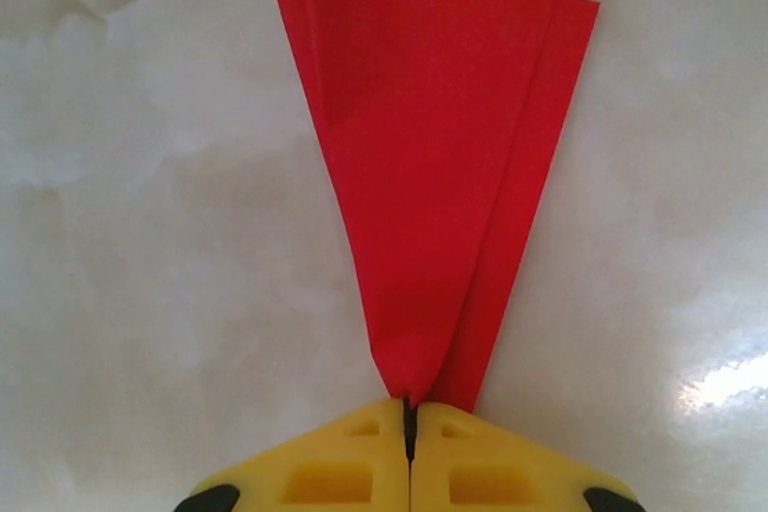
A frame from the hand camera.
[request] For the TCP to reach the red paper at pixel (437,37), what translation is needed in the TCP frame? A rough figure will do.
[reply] Right by 0 centimeters, up by 6 centimeters and forward by 2 centimeters.
